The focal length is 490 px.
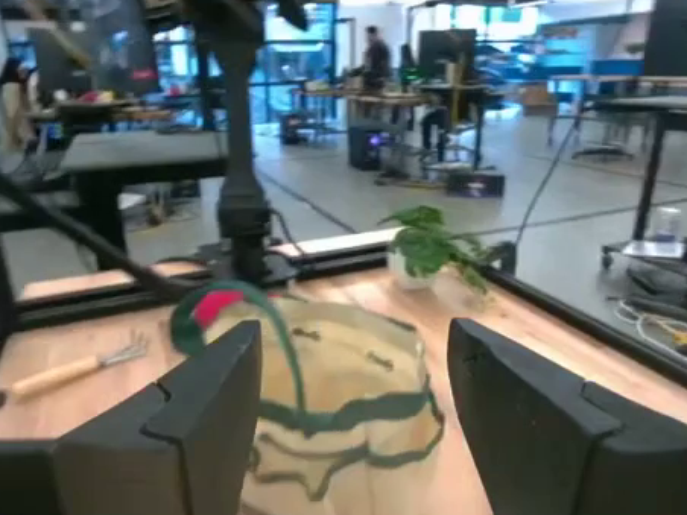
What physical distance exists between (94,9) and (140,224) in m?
2.498

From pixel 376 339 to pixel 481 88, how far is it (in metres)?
4.610

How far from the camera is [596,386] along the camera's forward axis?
76 millimetres

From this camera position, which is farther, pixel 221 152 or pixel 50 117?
pixel 50 117

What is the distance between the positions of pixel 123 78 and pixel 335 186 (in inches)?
139.62

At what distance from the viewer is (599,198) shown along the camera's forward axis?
448.2cm

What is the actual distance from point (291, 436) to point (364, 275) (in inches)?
21.79

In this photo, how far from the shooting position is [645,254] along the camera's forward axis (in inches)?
110.01

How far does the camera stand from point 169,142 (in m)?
1.325

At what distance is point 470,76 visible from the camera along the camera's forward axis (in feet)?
14.962

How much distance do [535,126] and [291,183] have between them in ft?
12.588

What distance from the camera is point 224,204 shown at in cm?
74.1

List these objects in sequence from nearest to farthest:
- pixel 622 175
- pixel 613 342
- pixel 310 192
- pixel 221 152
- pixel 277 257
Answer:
1. pixel 613 342
2. pixel 277 257
3. pixel 221 152
4. pixel 310 192
5. pixel 622 175

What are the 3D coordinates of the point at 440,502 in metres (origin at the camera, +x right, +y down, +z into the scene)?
(0.079, 0.203, 0.414)

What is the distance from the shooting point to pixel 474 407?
0.095 meters

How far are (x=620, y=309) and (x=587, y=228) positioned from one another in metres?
1.309

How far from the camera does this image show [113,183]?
1.091 metres

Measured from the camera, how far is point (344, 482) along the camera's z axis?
12.34 inches

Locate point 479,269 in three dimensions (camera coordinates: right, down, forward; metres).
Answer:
(0.226, 0.020, 0.845)

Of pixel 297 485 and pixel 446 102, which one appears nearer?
pixel 297 485

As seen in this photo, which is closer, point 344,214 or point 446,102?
point 344,214

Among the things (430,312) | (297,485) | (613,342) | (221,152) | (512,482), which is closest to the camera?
(512,482)

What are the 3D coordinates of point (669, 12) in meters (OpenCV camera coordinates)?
(1.626, -1.225, 2.559)
